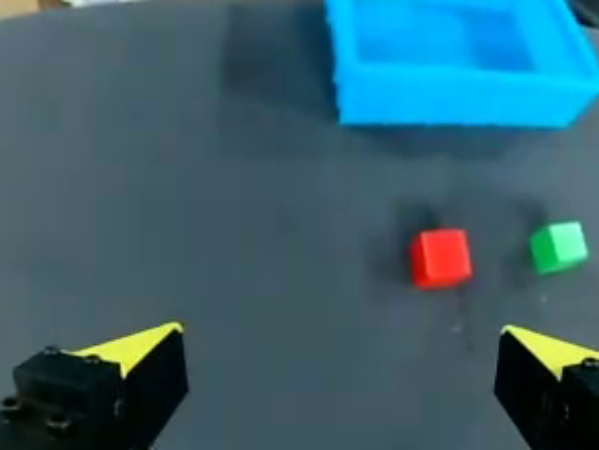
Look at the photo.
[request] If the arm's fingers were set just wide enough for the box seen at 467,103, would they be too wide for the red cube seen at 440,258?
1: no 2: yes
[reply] 2
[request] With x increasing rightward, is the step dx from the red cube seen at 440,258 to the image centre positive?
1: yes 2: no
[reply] 2
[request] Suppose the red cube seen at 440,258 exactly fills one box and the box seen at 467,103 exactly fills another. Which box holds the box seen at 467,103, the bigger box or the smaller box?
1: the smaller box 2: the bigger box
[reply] 2
